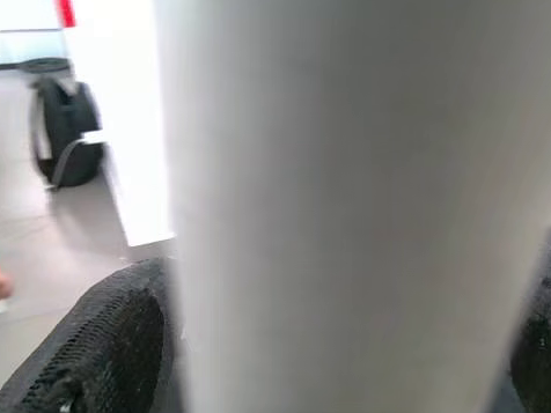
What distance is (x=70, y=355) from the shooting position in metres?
0.06

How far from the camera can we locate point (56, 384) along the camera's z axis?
6.0 cm

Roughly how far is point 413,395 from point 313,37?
0.04 meters

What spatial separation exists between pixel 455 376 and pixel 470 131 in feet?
0.12

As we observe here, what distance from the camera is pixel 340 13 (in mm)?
38

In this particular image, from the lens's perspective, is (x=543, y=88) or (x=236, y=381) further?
(x=236, y=381)

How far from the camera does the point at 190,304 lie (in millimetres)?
60

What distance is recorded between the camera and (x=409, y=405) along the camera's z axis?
5.9 cm

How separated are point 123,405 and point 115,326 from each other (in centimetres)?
1.1

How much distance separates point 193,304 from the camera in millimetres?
60

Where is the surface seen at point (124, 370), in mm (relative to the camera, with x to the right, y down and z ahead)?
(-22, 24, 69)

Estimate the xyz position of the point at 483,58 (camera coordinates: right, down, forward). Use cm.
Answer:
(1.7, -1.2, 3.8)

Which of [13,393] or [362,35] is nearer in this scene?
[362,35]

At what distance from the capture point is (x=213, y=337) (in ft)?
0.20

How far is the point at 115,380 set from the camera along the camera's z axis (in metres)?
0.07

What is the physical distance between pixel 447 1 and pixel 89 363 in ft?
0.20
